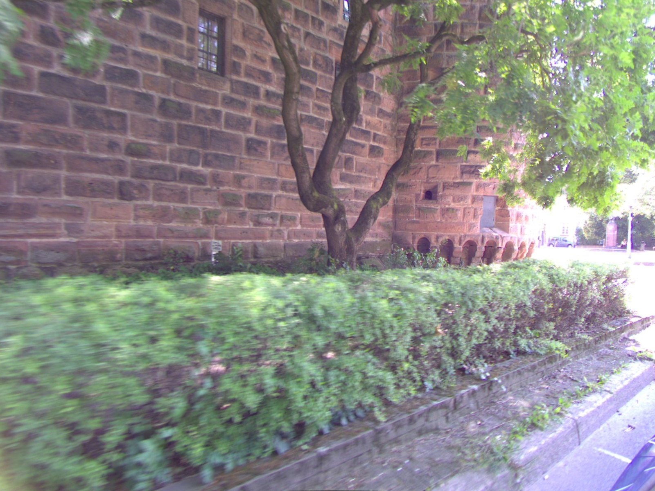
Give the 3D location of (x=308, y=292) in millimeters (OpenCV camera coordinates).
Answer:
(-351, 871, 7883)

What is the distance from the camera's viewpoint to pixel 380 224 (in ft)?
40.7

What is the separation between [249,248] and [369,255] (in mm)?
4052

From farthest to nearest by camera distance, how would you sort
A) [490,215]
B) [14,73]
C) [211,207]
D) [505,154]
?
[490,215] > [211,207] > [505,154] > [14,73]

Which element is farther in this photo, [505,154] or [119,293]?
[505,154]

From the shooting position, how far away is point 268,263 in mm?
9763

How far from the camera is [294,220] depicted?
10.3 metres

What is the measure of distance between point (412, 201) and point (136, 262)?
26.2ft

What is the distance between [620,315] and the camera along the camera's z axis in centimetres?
599

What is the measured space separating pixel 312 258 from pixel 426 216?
5.14m

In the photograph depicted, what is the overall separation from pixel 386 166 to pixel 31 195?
29.0ft

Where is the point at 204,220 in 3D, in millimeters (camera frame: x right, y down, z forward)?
(-2647, -518, 8816)

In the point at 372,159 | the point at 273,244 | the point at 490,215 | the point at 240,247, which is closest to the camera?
the point at 240,247

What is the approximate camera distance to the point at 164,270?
26.5 feet

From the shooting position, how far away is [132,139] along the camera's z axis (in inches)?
309

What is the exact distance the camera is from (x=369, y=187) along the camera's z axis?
39.5ft

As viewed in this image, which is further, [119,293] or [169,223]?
[169,223]

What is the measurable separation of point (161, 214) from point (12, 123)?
8.86 feet

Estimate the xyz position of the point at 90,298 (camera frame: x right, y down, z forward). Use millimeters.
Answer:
(-3561, 759, 6198)

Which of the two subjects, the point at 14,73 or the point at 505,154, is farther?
the point at 505,154

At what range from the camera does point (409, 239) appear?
12642 mm

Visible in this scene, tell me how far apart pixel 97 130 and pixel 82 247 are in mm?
2075

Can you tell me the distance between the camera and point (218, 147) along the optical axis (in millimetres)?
8959
